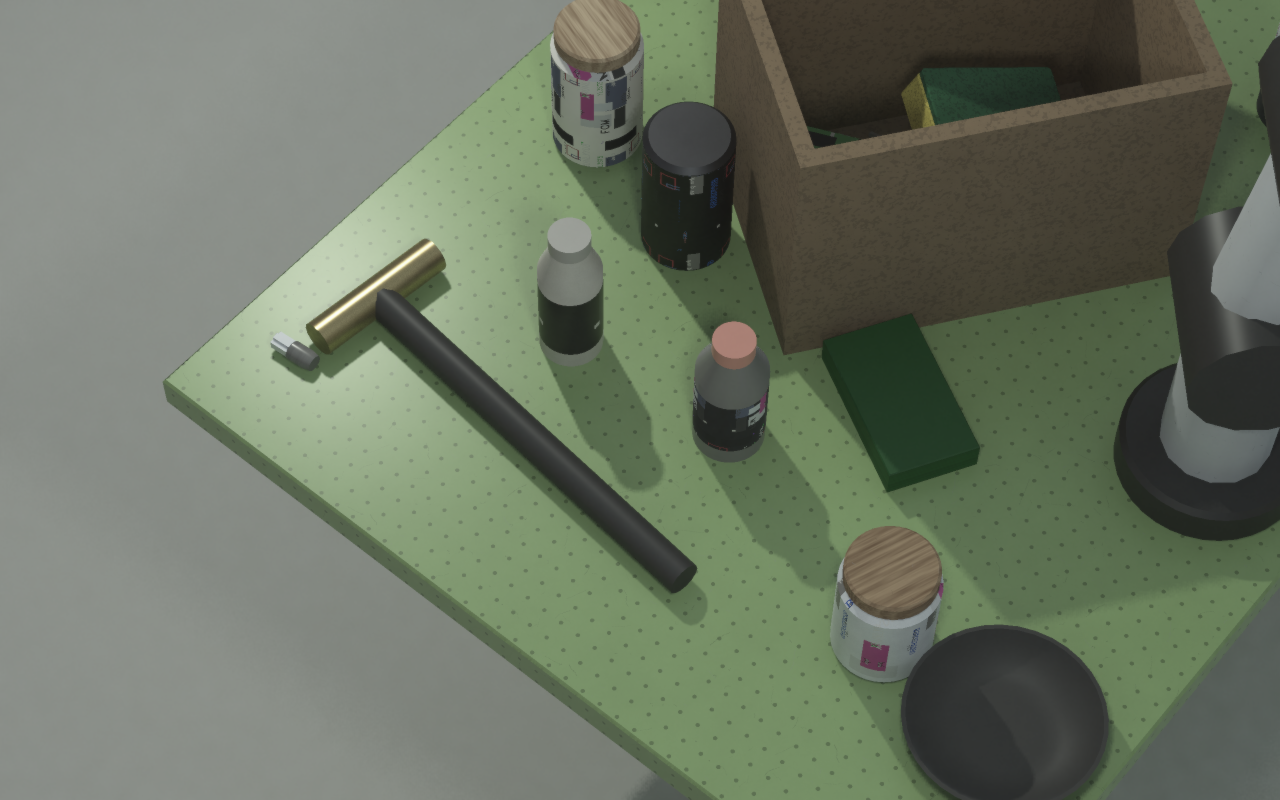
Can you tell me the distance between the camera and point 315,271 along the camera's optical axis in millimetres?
2135

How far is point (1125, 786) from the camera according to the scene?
8.514ft

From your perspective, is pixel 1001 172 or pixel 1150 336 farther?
pixel 1150 336

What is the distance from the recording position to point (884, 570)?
6.194ft

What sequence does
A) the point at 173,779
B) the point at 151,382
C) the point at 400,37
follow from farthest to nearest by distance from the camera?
the point at 400,37 > the point at 151,382 > the point at 173,779

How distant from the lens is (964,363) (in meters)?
2.096

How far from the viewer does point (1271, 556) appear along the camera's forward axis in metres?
2.012

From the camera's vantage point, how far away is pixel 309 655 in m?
2.658

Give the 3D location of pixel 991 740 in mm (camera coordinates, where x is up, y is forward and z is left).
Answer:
(-224, 1929, -232)

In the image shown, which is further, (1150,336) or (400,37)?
(400,37)

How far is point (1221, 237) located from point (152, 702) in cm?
116.5

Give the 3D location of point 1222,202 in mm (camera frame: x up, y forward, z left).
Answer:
(147, 2176, -433)

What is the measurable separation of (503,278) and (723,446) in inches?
8.77

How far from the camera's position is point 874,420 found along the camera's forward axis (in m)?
2.041

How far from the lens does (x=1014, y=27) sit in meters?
2.158

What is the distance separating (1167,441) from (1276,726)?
2.317 ft

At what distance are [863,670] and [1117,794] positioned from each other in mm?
724
